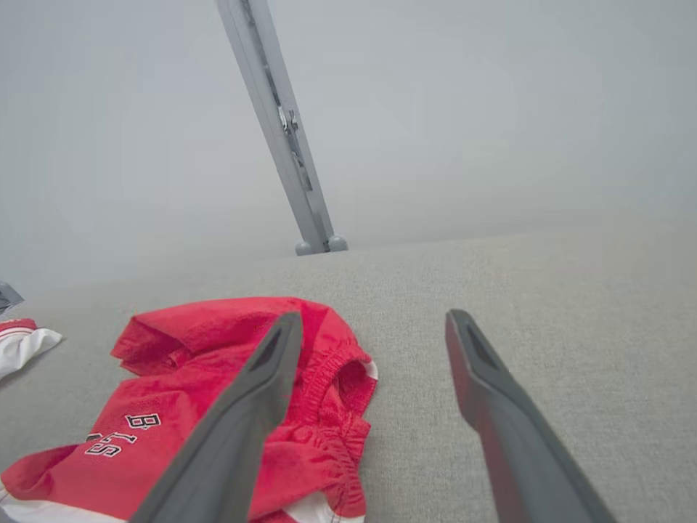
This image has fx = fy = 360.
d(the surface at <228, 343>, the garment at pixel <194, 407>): 0.06 m
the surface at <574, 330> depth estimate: 0.29 m
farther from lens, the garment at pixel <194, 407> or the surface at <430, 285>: the surface at <430, 285>
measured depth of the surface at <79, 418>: 0.33 m
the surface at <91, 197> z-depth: 0.85 m
